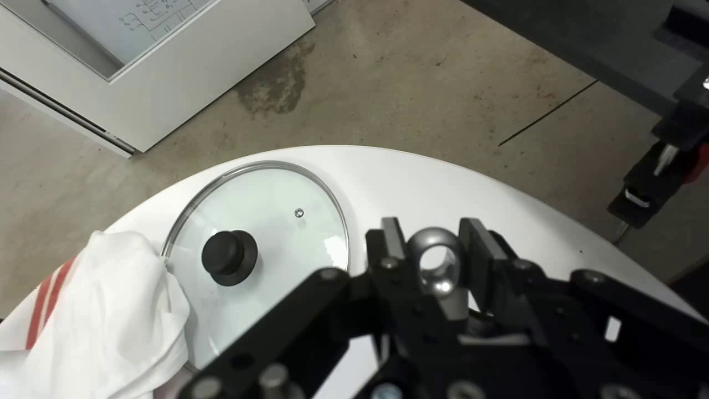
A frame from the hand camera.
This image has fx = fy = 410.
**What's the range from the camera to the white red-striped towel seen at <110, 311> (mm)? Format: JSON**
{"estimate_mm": 419}

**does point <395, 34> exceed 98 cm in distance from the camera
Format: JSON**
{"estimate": true}

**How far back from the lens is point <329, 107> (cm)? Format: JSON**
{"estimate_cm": 155.0}

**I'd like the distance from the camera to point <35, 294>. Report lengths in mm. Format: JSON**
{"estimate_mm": 512}

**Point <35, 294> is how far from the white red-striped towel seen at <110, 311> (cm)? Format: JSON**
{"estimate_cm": 17.7}

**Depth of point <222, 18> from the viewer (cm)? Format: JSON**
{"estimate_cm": 155.7}

